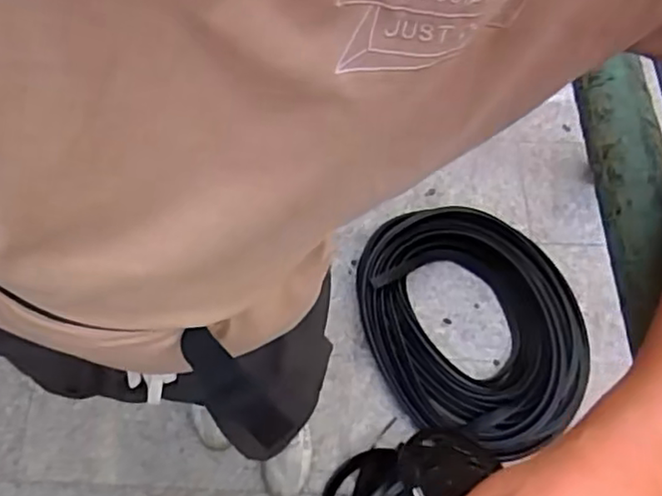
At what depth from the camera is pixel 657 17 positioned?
302mm

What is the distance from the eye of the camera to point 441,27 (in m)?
0.265

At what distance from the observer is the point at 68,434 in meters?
1.435

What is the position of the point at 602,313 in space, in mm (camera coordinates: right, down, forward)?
(622, 148, 1562)

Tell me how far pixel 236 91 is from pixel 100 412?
132.9cm

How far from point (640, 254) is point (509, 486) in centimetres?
20.6

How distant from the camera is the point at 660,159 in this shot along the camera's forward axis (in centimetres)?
48.4

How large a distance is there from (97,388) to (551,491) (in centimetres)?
50.8

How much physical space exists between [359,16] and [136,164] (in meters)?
0.121

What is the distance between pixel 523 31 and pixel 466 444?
1.219 meters

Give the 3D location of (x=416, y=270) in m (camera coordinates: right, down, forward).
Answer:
(0.202, 0.053, 1.585)

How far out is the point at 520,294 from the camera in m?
1.563

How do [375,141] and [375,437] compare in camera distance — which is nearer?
[375,141]

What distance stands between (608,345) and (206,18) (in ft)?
4.883

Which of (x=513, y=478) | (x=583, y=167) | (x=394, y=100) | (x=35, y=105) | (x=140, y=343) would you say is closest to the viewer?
(x=35, y=105)

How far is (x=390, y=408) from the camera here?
1470 millimetres

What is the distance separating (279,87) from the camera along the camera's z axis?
27.3 cm

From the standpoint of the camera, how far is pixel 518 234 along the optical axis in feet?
5.358

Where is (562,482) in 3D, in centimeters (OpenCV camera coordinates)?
(10.8, 11.1, 32.2)

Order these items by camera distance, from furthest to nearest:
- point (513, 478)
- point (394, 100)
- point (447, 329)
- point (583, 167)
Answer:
point (583, 167), point (447, 329), point (513, 478), point (394, 100)

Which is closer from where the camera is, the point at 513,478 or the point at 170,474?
the point at 513,478

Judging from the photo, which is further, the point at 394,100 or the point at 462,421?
the point at 462,421

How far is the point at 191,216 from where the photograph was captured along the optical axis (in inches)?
12.82
